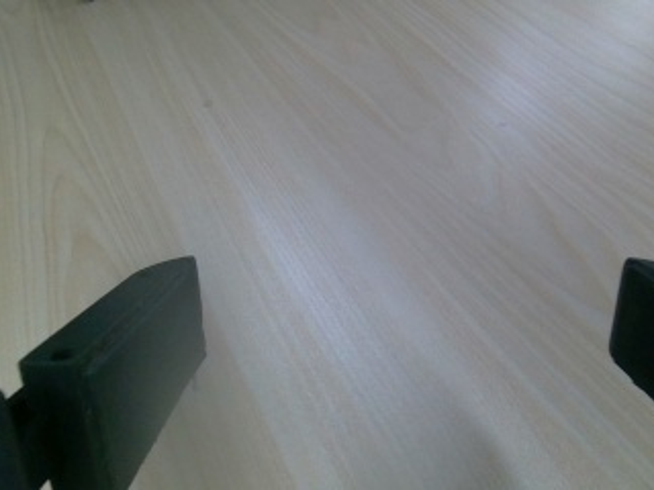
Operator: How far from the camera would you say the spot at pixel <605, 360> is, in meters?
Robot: ~0.151 meters
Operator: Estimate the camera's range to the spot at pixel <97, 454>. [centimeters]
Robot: ~6.4 centimeters
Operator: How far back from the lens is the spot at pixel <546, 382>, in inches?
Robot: ~5.8 inches
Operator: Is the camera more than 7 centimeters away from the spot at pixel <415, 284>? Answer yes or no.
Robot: Yes
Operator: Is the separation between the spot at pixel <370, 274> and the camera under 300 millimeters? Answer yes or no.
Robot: Yes
